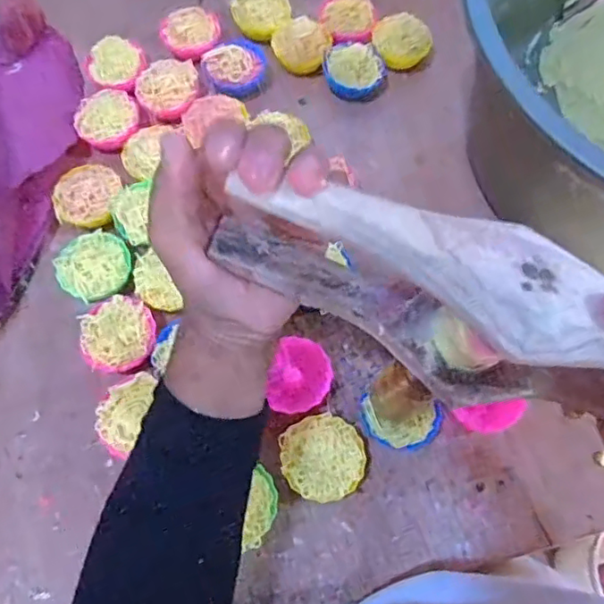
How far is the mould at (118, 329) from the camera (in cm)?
46.9
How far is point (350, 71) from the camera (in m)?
0.567
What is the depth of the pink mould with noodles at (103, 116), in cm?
55.5
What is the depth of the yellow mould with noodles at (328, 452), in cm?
42.8
